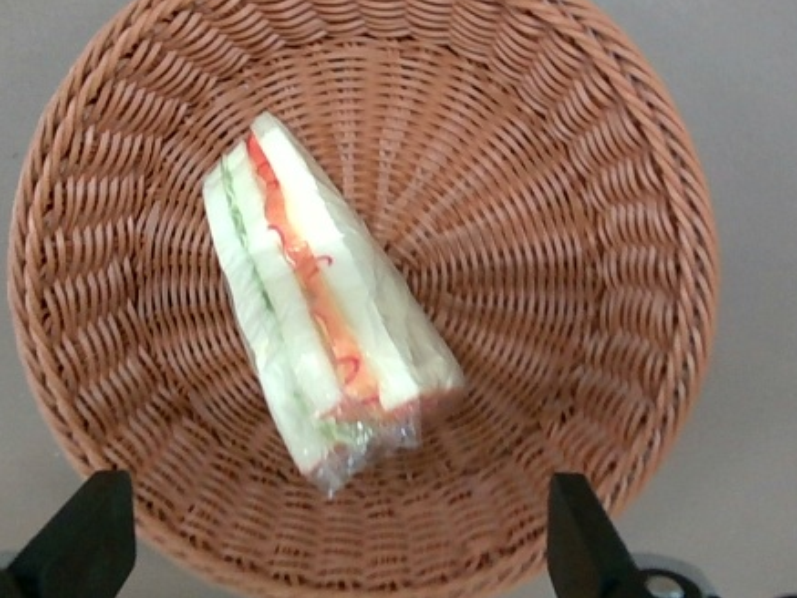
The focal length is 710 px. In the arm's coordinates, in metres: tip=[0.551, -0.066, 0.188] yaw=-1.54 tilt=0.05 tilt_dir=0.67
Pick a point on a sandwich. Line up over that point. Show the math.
Sandwich: at (323, 305)
Going straight down, the gripper lands at: (365, 398)
Gap right in the image ≈ -0.015 m
Gap up in the image ≈ 0.025 m
Image right, in the arm's axes = (cos(yaw), sin(yaw)) = (cos(-1.54), sin(-1.54)) = (0.031, -1.000)
Image up, in the arm's axes = (-sin(yaw), cos(yaw)) = (1.000, 0.031)
Move = gap right × image right + gap up × image up = -0.015 × (0.031, -1.000) + 0.025 × (1.000, 0.031) = (0.025, 0.016) m
Goal = tip + move = (0.551, -0.066) + (0.025, 0.016) = (0.576, -0.050) m
Distance to move = √(0.025² + 0.016²) = 0.030 m
Lined up before moving (within 0.02 m)? 0.030 ≥ 0.02, so no
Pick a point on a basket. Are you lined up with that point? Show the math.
Basket: at (540, 230)
Going straight down, the gripper lands at: (365, 398)
Gap right in the image ≈ 0.073 m
Gap up in the image ≈ 0.043 m
Image right, in the arm's axes = (cos(yaw), sin(yaw)) = (cos(-1.54), sin(-1.54)) = (0.031, -1.000)
Image up, in the arm's axes = (-sin(yaw), cos(yaw)) = (1.000, 0.031)
Move = gap right × image right + gap up × image up = 0.073 × (0.031, -1.000) + 0.043 × (1.000, 0.031) = (0.045, -0.072) m
Goal = tip + move = (0.551, -0.066) + (0.045, -0.072) = (0.596, -0.138) m
Distance to move = √(0.045² + (-0.072)²) = 0.085 m
Lined up (within 0.02 m)? 0.085 ≥ 0.02, so no
